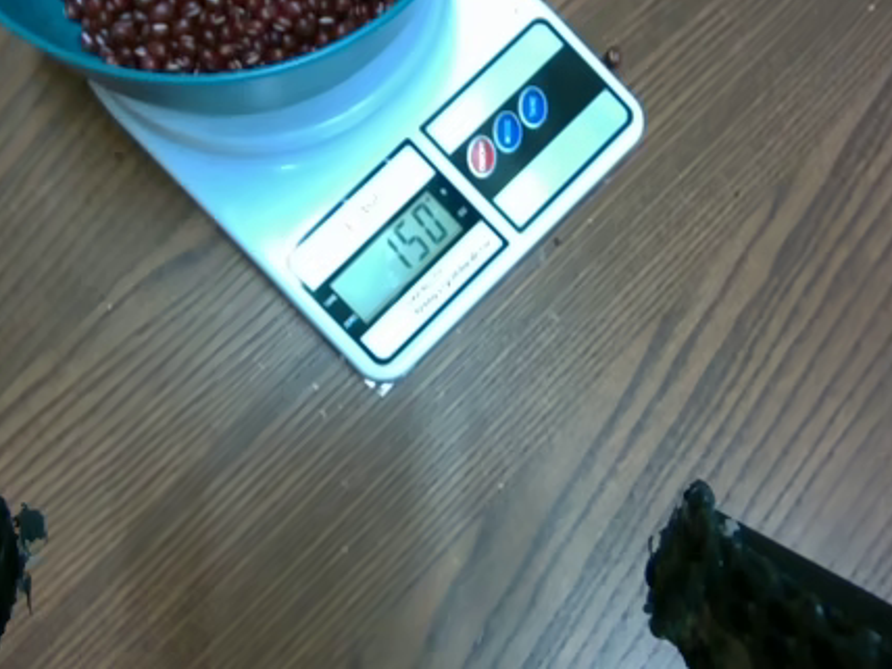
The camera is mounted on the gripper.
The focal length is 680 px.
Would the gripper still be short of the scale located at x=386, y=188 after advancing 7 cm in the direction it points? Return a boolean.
True

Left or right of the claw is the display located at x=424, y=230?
right

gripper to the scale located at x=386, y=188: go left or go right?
right

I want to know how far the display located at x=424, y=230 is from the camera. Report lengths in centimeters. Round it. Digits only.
26

